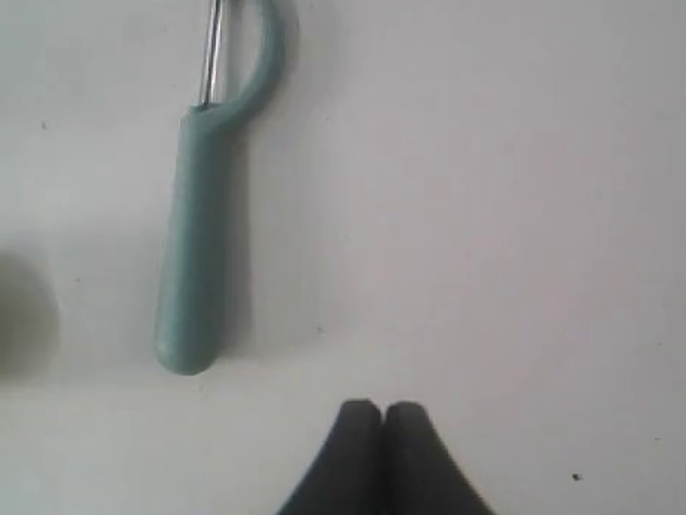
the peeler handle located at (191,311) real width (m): 0.02
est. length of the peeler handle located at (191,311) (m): 0.10
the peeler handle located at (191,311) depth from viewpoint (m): 0.27
